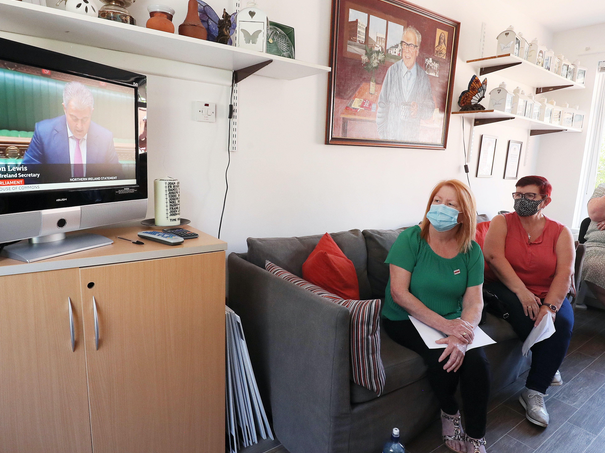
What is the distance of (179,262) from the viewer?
1351mm

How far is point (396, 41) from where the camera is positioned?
253cm

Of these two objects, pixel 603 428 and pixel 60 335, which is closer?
pixel 60 335

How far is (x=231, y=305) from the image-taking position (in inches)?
78.2

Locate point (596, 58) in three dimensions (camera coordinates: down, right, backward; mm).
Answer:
(-1637, 2857, -3830)

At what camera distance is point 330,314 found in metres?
1.39

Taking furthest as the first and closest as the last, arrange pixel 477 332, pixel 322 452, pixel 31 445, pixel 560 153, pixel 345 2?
1. pixel 560 153
2. pixel 345 2
3. pixel 477 332
4. pixel 322 452
5. pixel 31 445

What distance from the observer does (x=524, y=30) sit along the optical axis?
363 cm

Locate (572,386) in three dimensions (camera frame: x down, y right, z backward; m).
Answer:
(0.94, 1.59, -2.28)

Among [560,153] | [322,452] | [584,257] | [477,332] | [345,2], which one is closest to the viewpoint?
[322,452]

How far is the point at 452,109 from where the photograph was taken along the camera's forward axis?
3.07 m

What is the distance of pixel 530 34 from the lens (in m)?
3.72

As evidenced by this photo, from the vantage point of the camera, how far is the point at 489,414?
200 cm

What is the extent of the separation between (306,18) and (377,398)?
1.91 metres

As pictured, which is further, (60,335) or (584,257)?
(584,257)

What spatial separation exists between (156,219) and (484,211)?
2.99m

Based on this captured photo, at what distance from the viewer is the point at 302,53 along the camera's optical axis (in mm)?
2183

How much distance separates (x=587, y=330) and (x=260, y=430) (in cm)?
280

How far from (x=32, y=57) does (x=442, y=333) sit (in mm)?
1749

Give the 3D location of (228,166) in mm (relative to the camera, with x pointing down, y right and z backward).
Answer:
(-297, -368, -2001)

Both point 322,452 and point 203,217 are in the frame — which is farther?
point 203,217

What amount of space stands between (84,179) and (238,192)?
840 millimetres

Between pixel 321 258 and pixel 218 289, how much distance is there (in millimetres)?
608
